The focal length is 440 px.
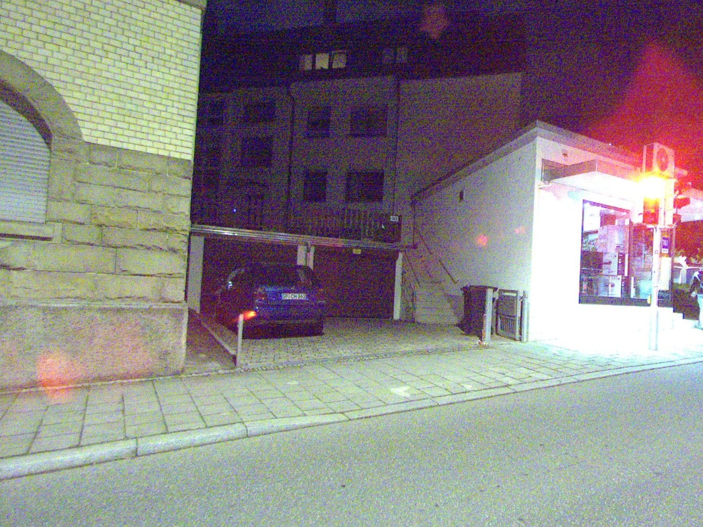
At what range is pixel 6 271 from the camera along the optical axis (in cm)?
506

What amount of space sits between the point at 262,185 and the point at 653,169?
48.3ft

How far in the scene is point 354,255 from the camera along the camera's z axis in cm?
1343

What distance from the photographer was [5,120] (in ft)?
17.3

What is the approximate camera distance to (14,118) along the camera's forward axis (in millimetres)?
5279

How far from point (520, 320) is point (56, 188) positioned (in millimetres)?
7769

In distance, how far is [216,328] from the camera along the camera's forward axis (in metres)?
9.20

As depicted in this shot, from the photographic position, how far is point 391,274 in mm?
13743

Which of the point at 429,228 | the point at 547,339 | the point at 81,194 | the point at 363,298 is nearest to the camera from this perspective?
the point at 81,194

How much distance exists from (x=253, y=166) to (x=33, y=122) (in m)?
14.6

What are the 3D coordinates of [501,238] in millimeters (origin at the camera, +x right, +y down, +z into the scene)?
(3411, -551, 9787)

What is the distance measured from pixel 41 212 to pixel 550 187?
338 inches

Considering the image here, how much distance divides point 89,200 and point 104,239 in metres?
0.46

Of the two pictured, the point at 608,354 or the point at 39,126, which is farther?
the point at 608,354

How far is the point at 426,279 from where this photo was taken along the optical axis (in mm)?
13551

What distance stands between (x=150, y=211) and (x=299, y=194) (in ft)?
46.3

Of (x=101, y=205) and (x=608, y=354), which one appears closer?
(x=101, y=205)

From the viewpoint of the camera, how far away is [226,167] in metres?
20.2

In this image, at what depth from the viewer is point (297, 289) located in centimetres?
834

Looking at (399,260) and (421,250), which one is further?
(421,250)

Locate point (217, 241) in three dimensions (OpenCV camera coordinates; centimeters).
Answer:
(-364, -59, 1238)

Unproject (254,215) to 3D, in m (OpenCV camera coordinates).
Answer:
(-2.68, -1.30, 12.61)

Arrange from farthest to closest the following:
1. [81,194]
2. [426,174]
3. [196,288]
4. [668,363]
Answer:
1. [426,174]
2. [196,288]
3. [668,363]
4. [81,194]
